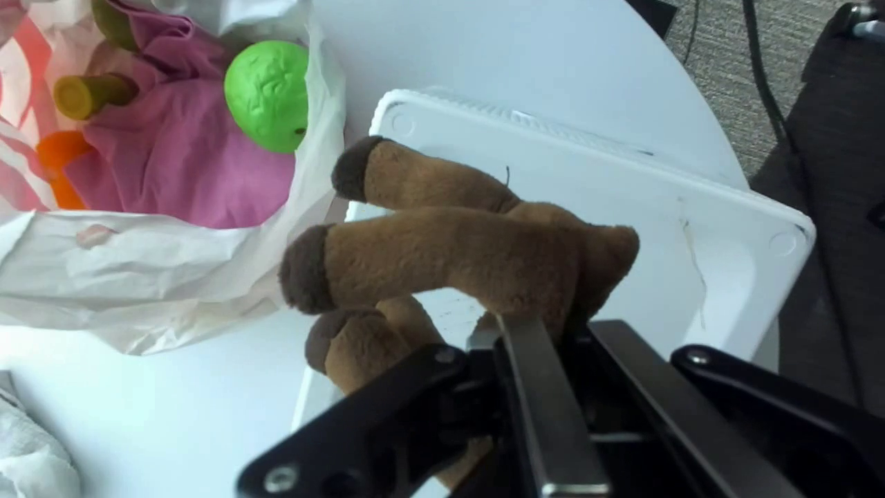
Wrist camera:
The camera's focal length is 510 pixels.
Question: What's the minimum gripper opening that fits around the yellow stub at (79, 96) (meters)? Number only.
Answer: 0.033

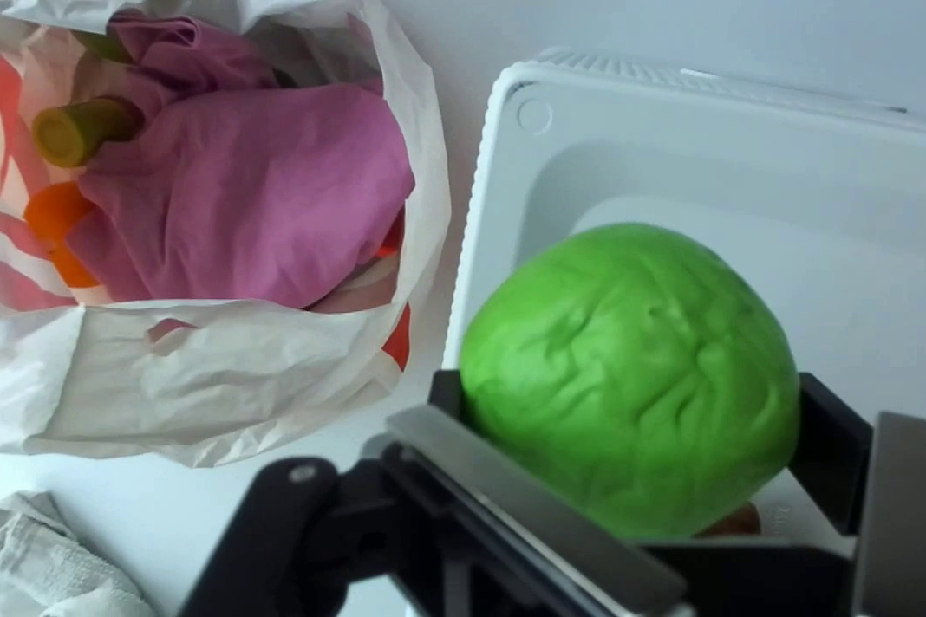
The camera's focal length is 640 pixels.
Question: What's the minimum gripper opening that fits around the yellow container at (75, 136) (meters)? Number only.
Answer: 0.037

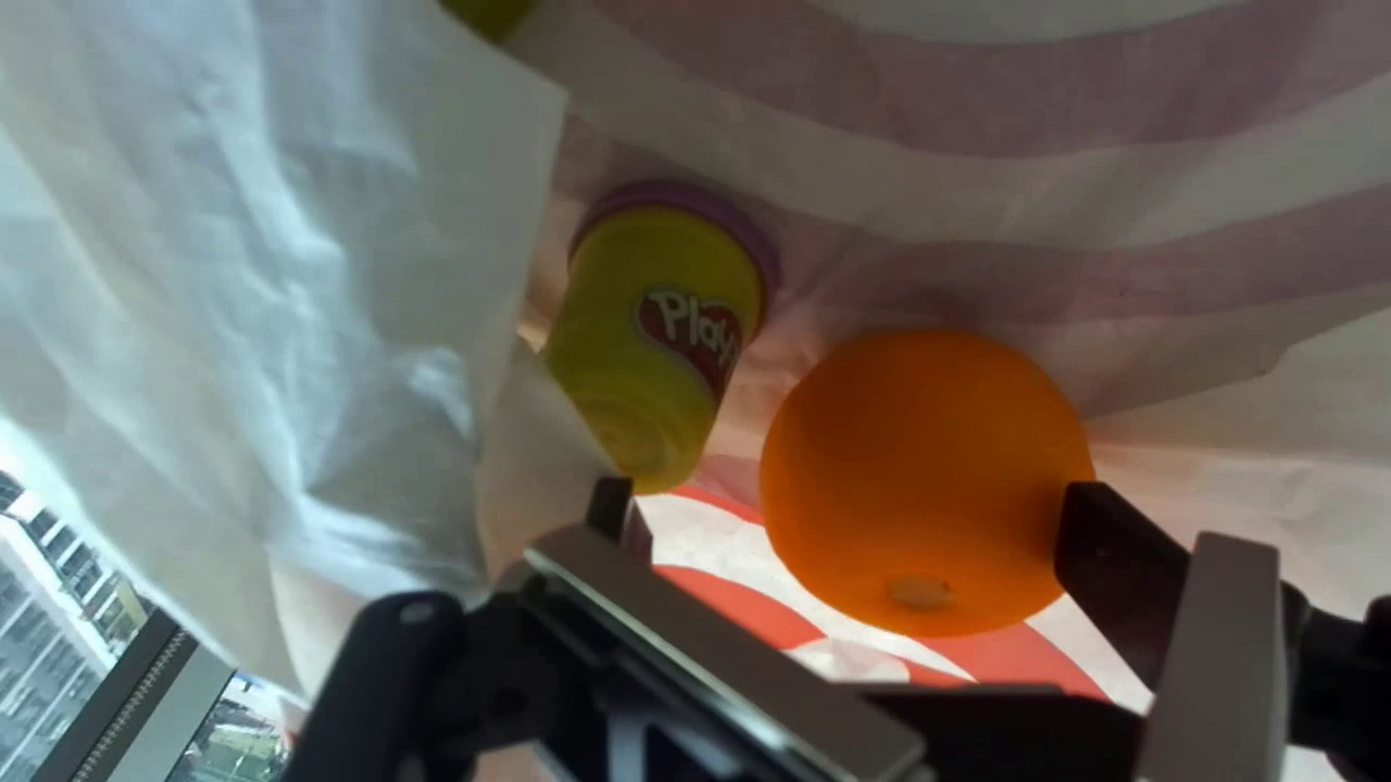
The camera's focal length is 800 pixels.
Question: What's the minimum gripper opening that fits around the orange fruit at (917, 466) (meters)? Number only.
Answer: 0.062

